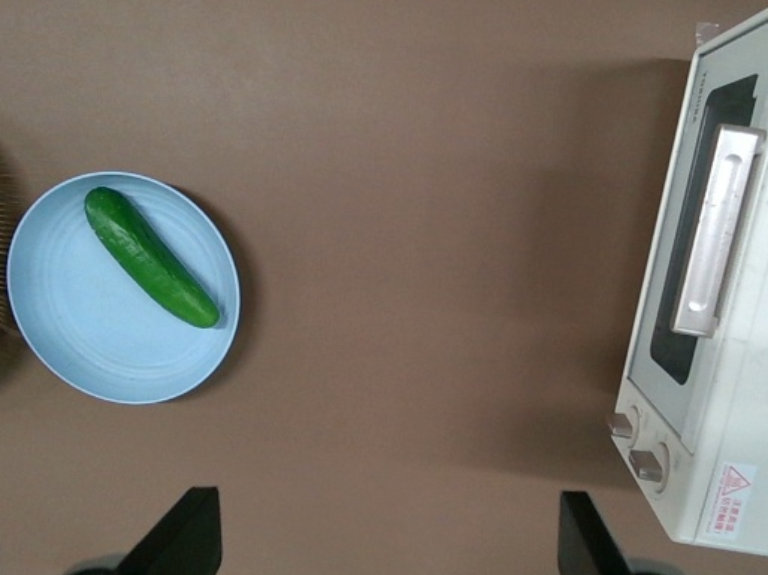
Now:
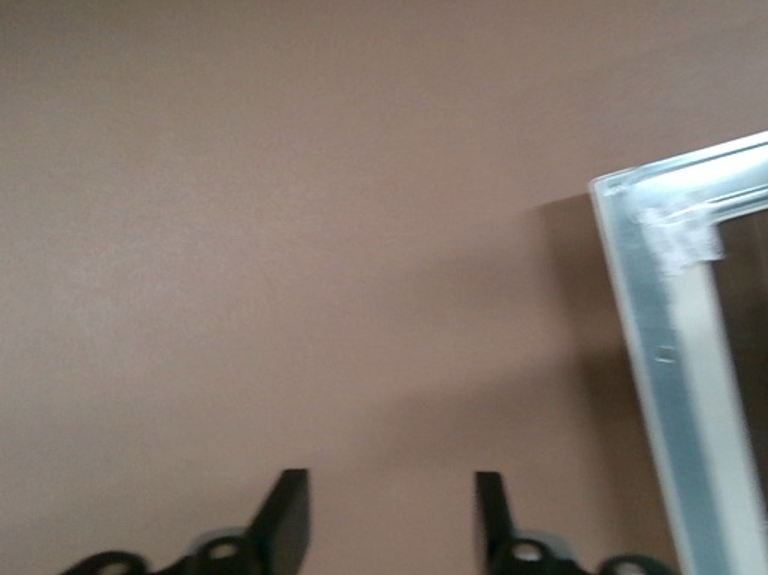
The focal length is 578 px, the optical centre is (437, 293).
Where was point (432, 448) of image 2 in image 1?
[386, 145]
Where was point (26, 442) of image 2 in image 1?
[183, 48]
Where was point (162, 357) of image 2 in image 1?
[269, 34]
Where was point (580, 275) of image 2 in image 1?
[500, 86]
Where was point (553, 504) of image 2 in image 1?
[435, 204]
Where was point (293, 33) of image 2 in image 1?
out of view
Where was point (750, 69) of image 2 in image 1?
[640, 13]
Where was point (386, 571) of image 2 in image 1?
[335, 200]
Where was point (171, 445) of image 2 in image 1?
[254, 83]
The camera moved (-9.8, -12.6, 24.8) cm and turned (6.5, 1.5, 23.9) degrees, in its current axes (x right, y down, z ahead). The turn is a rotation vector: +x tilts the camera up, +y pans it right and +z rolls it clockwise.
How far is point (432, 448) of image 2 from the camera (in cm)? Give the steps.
In image 1: (386, 145)
Lens distortion: small
Corrected for the turn = (386, 145) rotated by (-6.5, -1.5, -23.9) degrees = (331, 247)
Parallax in y = 247 - 448 = -201 px
Pixels from centre = 247 - 293 = -46 px
Depth = (focal length * move down - pixels from centre * move ahead) / parallax = (578 * (-12.6) - (-46) * 24.8) / (-201) = (-7282.8 - (-1140.8)) / (-201) = -6142 / (-201) = 30.6 cm
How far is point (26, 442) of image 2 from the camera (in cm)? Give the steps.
In image 1: (183, 48)
Lens distortion: small
Corrected for the turn = (183, 48) rotated by (-6.5, -1.5, -23.9) degrees = (110, 240)
Parallax in y = 240 - 442 = -202 px
Pixels from centre = 240 - 293 = -53 px
Depth = (focal length * move down - pixels from centre * move ahead) / parallax = (578 * (-12.6) - (-53) * 24.8) / (-202) = (-7282.8 - (-1314.4)) / (-202) = -5968.4 / (-202) = 29.5 cm
